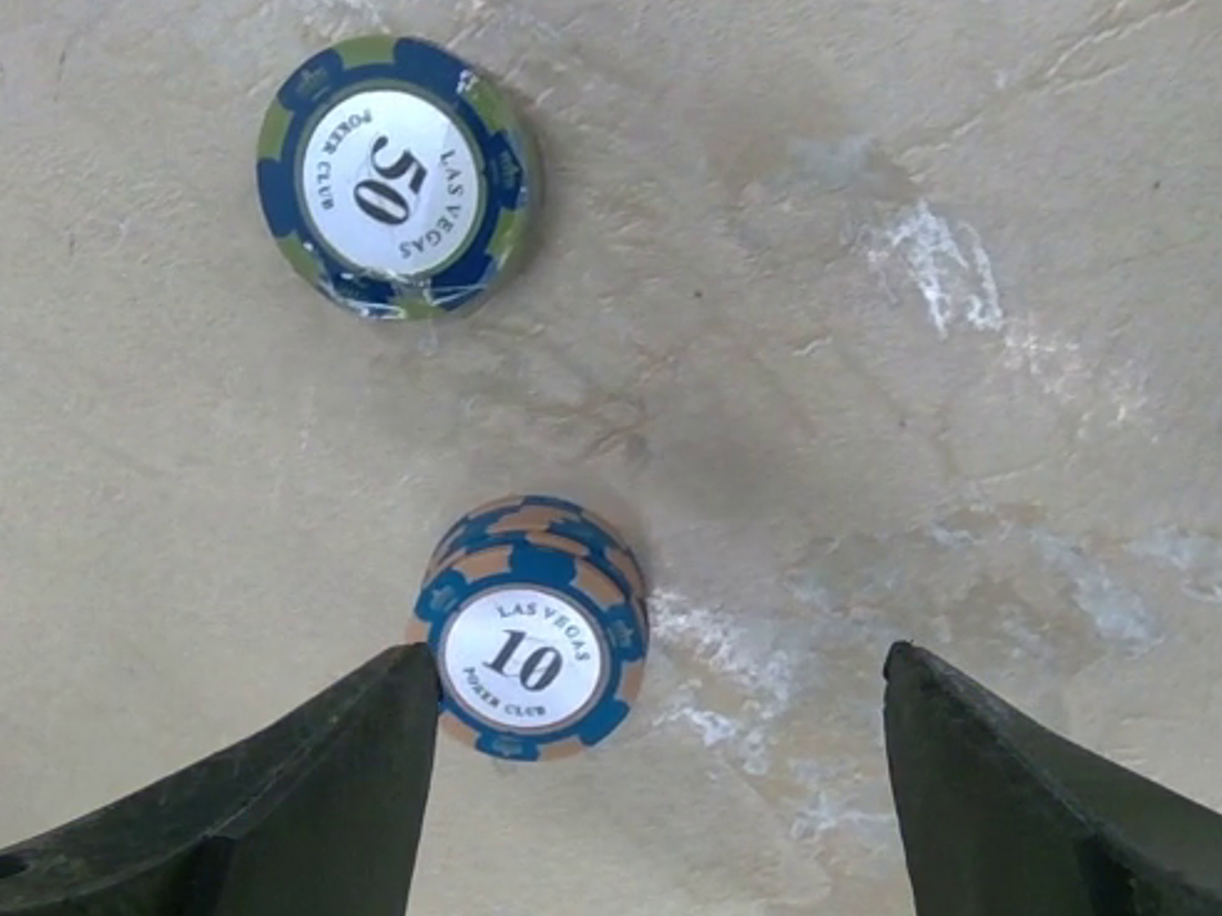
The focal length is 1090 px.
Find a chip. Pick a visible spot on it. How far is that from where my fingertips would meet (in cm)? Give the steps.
Where the fingertips would meet: at (653, 729), depth ~ 14.8 cm
Chip: at (401, 175), depth ~ 15.7 cm
Forward = object depth - fingertip depth = 15.7 - 14.8 = 0.9 cm
Right of the fingertips ~ -3.7 cm
Down from the fingertips ~ -7.9 cm
Distance = sqrt(forward**2 + right**2 + down**2) = sqrt(0.9**2 + (-3.7)**2 + (-7.9)**2) = 8.8 cm
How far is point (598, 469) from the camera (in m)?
0.188
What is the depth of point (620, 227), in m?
0.172
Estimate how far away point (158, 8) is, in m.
0.161
